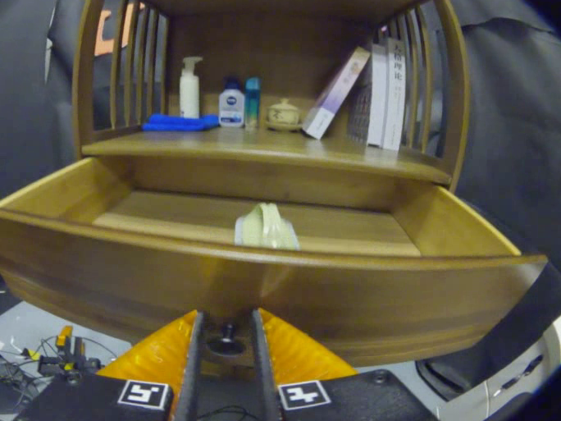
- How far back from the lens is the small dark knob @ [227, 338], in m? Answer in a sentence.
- From the viewpoint of this photo, the small dark knob @ [227, 338] is 0.127 m away.
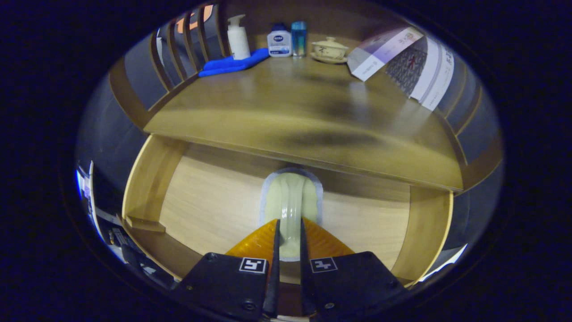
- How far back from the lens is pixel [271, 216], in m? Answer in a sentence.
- From the viewpoint of this photo, pixel [271, 216] is 0.152 m away.
